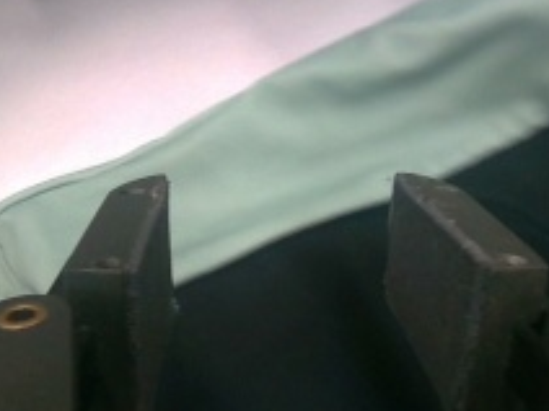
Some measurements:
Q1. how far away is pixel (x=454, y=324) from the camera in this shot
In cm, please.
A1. 8.6 centimetres

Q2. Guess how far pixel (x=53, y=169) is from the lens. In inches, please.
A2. 8.1 inches

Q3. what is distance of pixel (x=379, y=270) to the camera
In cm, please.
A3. 15.7 centimetres

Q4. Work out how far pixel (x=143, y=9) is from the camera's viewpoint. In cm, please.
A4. 23.2 centimetres

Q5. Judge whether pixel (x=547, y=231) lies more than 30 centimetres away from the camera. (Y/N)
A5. N

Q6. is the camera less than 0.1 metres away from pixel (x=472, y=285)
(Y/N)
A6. Y

